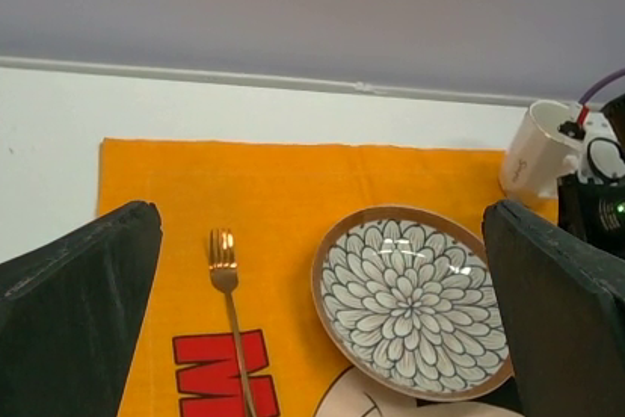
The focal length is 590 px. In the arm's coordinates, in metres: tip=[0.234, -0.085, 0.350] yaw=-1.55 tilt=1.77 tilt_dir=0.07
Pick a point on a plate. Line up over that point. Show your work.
Plate: at (403, 290)
Going straight down, the gripper lands: below the picture
Offset right in the picture ≈ 0.149 m
Offset up in the picture ≈ 0.245 m
Picture right, in the arm's axes = (cos(yaw), sin(yaw)) = (cos(-1.55), sin(-1.55)) = (0.021, -1.000)
Picture up, in the arm's axes = (-sin(yaw), cos(yaw)) = (1.000, 0.021)
Move = offset right × picture right + offset up × picture up = 0.149 × (0.021, -1.000) + 0.245 × (1.000, 0.021) = (0.248, -0.144) m
Target = tip + move = (0.234, -0.085) + (0.248, -0.144) = (0.482, -0.229) m
Length of the move = √(0.248² + (-0.144)²) = 0.287 m
Lined up to begin with (within 0.02 m)? 0.287 ≥ 0.02, so no
